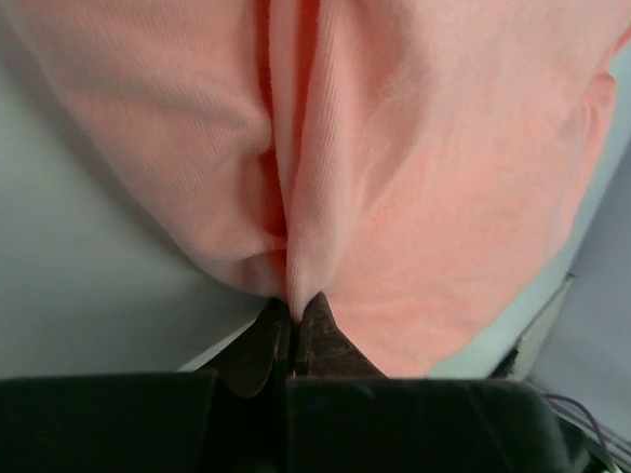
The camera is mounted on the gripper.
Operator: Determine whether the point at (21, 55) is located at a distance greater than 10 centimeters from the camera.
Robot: No
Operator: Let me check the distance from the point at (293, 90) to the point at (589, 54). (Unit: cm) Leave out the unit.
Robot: 17.8
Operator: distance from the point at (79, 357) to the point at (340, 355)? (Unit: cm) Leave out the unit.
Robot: 6.3
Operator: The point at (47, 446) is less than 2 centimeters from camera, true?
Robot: No
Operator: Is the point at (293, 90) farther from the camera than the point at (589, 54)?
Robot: No
